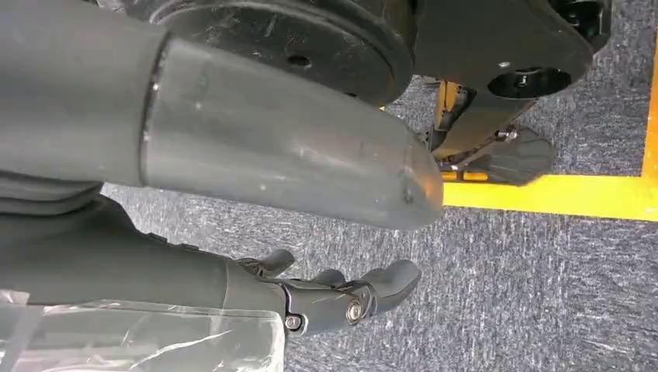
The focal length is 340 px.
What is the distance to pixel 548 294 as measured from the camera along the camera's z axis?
0.489 meters

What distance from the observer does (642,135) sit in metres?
0.454

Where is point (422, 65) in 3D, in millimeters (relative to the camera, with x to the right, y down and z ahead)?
(57, -75, 205)

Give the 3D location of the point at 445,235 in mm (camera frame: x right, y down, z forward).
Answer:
(201, 81, 581)

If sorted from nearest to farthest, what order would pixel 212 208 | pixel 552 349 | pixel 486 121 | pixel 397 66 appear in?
pixel 397 66 → pixel 486 121 → pixel 552 349 → pixel 212 208

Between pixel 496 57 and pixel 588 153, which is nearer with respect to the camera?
pixel 496 57

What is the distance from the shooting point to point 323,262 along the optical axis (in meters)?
0.707

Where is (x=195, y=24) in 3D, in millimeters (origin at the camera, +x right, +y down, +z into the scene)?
(-45, -55, 111)

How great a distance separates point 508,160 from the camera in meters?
0.525

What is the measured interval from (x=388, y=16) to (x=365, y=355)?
641 mm

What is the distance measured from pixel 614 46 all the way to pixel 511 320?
431 millimetres

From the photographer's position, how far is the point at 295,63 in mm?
127

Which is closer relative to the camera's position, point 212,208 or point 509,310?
point 509,310

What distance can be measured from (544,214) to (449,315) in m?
0.221

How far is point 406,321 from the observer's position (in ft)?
1.964

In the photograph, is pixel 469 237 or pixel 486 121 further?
pixel 469 237

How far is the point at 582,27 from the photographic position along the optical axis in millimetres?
188

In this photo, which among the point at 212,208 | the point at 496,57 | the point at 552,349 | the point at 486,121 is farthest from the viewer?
the point at 212,208

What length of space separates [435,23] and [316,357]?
2.225 ft

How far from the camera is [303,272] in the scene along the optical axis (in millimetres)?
729

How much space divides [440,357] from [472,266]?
0.162 m

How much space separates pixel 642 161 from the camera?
451mm

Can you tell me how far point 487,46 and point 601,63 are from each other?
0.452m
